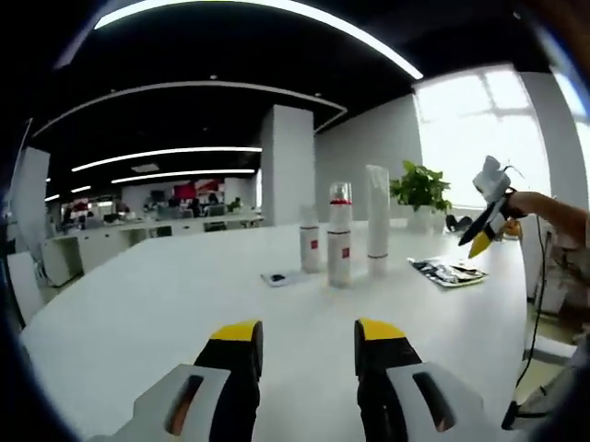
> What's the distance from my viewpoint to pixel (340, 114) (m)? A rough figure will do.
About 2.98 m.
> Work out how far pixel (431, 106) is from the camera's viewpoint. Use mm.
Roughly 1778 mm.
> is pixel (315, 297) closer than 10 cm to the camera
Nope.
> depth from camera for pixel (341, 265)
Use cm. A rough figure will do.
Roughly 28 cm from the viewpoint.
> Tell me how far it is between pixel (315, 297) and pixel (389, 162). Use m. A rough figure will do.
That's roughly 2.82 m.
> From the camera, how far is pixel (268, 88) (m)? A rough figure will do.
It's roughly 2.20 m from the lens.
